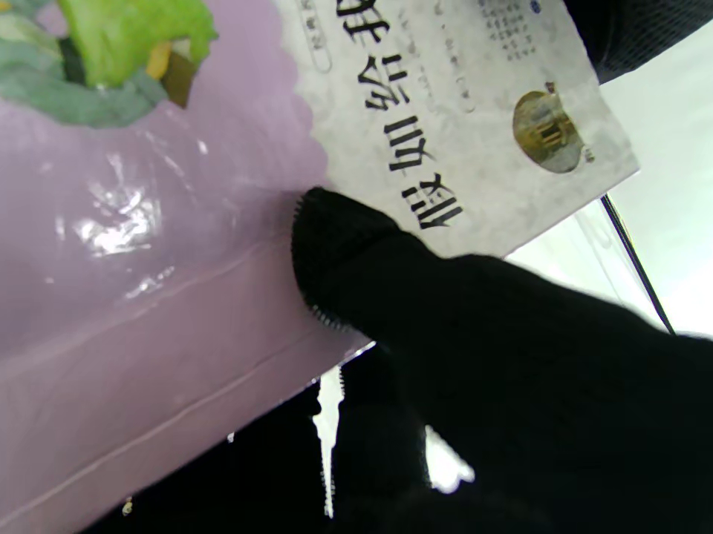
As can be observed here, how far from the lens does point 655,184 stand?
1197 mm

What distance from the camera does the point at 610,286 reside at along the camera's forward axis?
109.0 cm

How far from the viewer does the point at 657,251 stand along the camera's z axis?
1.263 m

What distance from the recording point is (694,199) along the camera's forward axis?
118.7 cm

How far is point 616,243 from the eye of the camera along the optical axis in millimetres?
1135

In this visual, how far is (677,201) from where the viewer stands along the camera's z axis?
1.200 metres
